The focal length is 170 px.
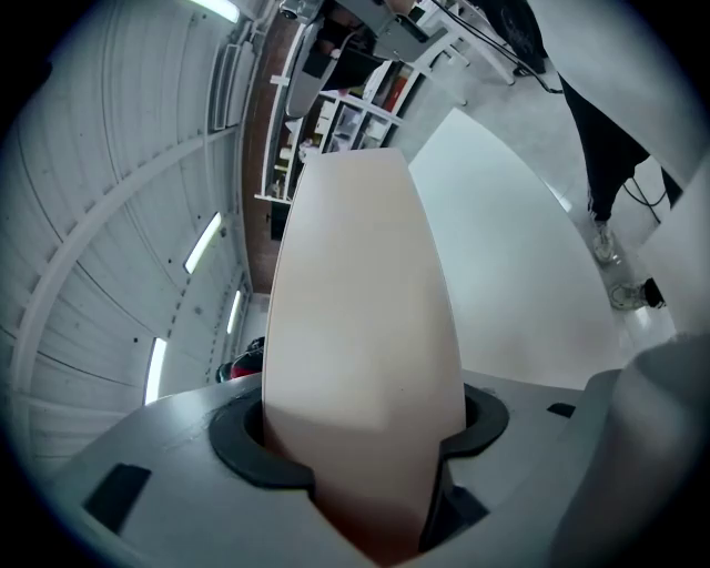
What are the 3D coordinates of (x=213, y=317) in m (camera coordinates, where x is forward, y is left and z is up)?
(3.626, 3.950, -0.934)

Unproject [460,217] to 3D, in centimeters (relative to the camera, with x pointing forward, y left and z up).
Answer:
(27.5, -18.8, 12.2)

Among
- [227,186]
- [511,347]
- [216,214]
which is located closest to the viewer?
[511,347]

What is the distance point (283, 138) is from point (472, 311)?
12.322 feet

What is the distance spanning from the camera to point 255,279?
5.850 metres

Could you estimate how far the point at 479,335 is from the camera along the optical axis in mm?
223

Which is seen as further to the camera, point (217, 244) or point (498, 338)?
point (217, 244)

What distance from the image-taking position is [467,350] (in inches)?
9.38

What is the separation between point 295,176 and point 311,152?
0.739 m

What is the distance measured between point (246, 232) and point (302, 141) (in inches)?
125.60

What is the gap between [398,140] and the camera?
2.177m

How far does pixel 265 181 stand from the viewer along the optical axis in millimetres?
2645

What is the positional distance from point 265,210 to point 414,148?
143.51 inches

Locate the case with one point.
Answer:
(359, 322)

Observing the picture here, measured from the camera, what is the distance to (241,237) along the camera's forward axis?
14.099 feet

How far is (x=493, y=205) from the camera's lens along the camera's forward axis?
0.214m

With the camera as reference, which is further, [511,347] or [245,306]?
[245,306]

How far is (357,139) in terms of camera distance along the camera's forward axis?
85.80 inches
